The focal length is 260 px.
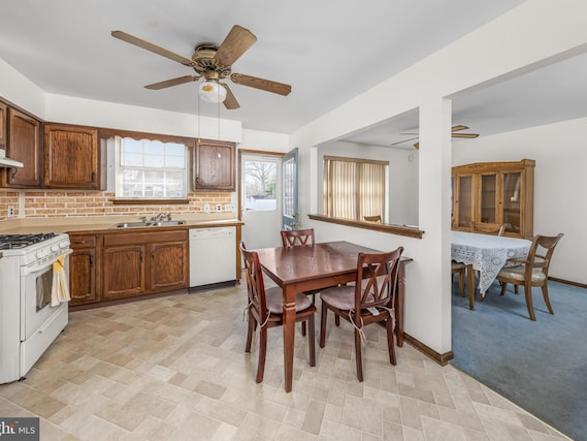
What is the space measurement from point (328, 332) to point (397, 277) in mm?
897

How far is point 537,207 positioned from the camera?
4313mm

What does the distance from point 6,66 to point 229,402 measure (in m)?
3.50

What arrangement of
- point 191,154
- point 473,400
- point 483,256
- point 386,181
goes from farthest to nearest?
point 386,181 > point 191,154 > point 483,256 > point 473,400

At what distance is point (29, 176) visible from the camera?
2.88 m

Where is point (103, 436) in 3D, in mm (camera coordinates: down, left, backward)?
(1167, 1027, -1454)

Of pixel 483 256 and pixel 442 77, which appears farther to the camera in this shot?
pixel 483 256

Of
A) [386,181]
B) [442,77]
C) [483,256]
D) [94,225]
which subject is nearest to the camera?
[442,77]

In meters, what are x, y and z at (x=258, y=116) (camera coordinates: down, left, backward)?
(-1.52, 0.51, -3.87)

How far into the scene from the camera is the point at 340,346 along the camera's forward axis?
7.60ft

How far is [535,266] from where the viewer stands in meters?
2.85

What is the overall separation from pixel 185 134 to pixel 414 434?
13.5 feet

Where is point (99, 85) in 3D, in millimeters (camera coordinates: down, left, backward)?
(-1478, 2116, -2934)

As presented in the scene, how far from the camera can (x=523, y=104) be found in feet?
10.7

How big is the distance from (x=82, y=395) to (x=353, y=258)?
2.13 metres

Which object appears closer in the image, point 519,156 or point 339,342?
point 339,342

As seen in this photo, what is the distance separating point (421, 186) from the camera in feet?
7.46

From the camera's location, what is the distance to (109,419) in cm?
157

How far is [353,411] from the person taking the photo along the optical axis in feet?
5.26

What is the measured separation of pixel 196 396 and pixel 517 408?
6.60 feet

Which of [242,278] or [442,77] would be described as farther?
[242,278]

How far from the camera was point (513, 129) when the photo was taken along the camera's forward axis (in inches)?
174

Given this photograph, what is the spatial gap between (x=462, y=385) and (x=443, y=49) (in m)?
2.49
